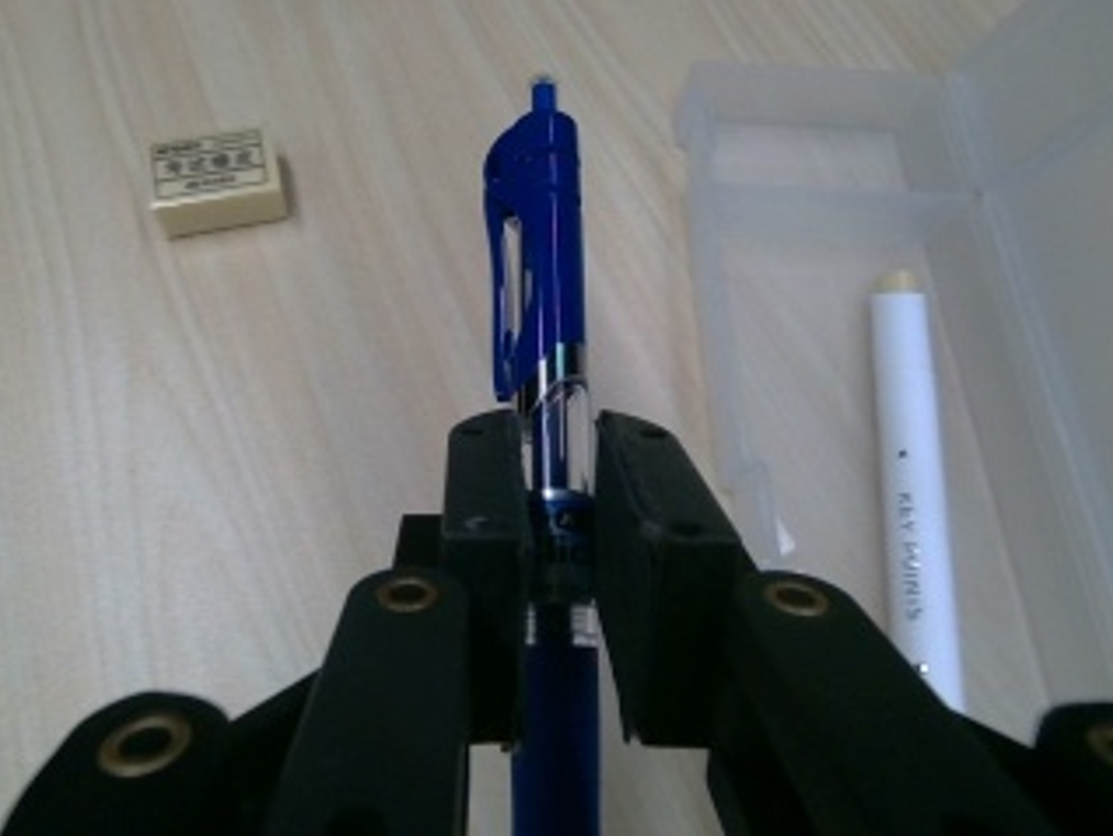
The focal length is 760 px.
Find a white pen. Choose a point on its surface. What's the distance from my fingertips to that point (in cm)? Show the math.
Where the fingertips would meet: at (538, 474), depth ≈ 11.2 cm
White pen: at (915, 470), depth ≈ 17.0 cm
Forward = object depth - fingertip depth = 17.0 - 11.2 = 5.8 cm
Right of the fingertips ≈ 9.0 cm
Down from the fingertips ≈ 0.3 cm
Straight-line distance = √(forward² + right² + down²) = √(5.8² + 9.0² + 0.3²) = 10.7 cm
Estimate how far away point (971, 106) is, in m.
0.204
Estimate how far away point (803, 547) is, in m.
0.174
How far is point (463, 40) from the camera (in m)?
0.231
